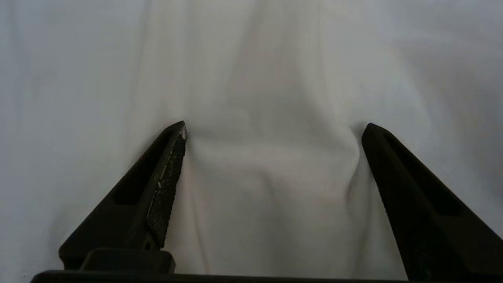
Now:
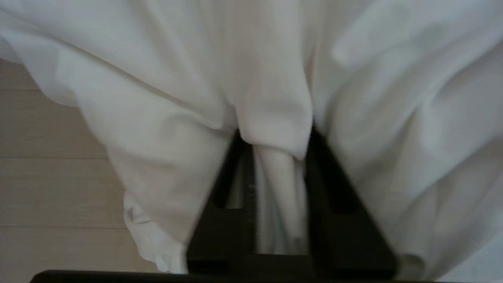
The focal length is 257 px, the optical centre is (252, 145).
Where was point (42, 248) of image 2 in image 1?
out of view
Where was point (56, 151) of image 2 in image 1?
out of view
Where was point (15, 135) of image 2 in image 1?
out of view
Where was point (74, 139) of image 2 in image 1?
out of view
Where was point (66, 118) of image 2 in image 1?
out of view
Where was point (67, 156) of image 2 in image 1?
out of view
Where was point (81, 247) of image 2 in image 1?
out of view
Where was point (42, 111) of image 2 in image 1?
out of view
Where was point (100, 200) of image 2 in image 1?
out of view
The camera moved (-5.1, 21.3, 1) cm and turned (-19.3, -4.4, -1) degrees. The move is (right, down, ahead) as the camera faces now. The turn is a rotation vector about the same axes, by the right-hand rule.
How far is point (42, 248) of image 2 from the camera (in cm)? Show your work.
Same point in image 1: out of view, so can't triangulate
Estimated depth: about 70.0 cm
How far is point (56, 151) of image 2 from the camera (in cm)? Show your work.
Same point in image 1: out of view, so can't triangulate
Estimated depth: about 70.9 cm
